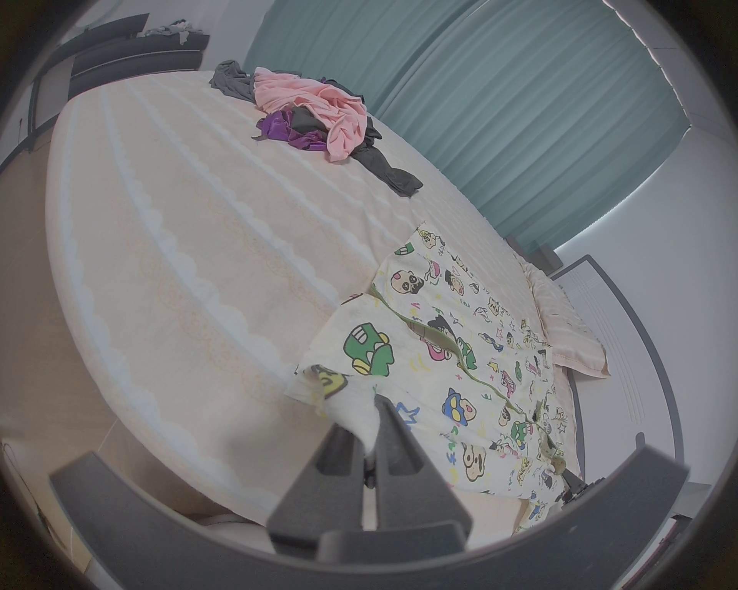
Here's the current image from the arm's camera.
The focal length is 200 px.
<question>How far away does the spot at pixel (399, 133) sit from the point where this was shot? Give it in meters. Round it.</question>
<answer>Roughly 1.19 meters from the viewpoint.</answer>
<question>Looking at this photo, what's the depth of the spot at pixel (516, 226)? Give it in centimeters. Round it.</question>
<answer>I'd say 134 centimeters.</answer>
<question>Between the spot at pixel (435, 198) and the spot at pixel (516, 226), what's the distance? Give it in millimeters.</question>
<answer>Close to 1269 millimeters.</answer>
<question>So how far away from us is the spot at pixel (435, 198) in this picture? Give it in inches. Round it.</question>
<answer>About 23 inches.</answer>
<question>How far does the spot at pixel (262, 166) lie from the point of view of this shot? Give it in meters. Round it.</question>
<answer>Looks like 0.21 meters.</answer>
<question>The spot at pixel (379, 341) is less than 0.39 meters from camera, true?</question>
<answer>Yes</answer>
